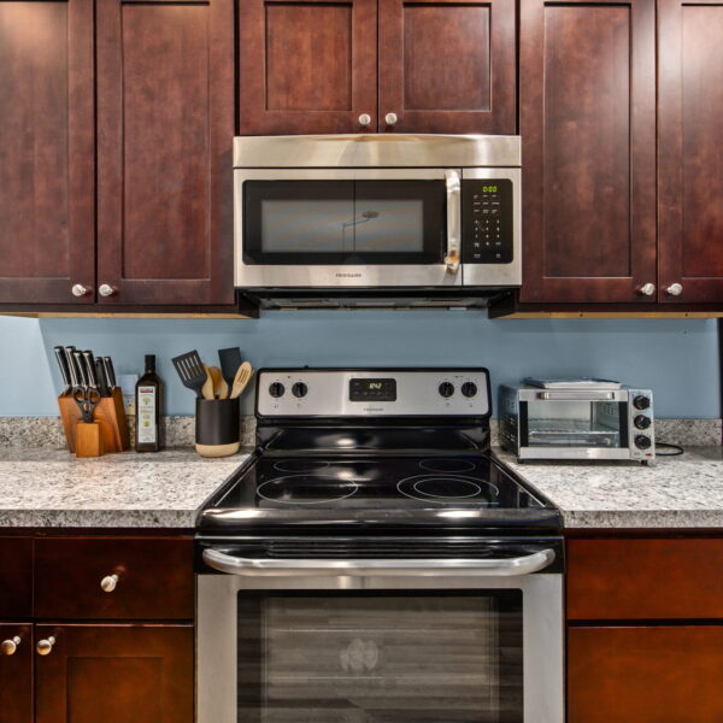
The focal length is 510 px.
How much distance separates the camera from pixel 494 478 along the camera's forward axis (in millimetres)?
1356

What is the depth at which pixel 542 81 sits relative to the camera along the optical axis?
138cm

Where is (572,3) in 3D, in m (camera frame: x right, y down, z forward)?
(0.58, -0.98, 1.39)

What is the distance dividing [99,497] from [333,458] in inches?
27.0

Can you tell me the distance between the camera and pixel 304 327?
175 centimetres

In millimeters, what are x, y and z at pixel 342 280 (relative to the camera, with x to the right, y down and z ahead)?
(-50, -217, 1353)

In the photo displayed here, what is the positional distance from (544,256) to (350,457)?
2.73ft

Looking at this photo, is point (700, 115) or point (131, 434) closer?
point (700, 115)

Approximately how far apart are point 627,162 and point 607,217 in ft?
0.53

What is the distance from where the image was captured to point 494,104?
54.4 inches

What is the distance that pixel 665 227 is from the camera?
4.56ft

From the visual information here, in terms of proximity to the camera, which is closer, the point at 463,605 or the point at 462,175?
the point at 463,605

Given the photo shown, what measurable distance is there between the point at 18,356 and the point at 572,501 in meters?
1.81

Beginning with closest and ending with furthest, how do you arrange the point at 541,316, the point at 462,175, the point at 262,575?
the point at 262,575 → the point at 462,175 → the point at 541,316

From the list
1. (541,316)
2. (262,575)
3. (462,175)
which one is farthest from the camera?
(541,316)

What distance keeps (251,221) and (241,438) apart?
0.73 meters

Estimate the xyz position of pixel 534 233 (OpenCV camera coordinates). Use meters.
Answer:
(0.47, -0.35, 1.39)

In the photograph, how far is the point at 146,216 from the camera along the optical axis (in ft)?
4.60

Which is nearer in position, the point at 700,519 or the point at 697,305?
the point at 700,519

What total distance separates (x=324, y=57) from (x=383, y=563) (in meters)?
1.31

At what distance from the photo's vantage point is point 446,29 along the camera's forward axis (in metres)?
1.39

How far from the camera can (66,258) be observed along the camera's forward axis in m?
1.42

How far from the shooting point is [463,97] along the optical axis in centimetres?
139
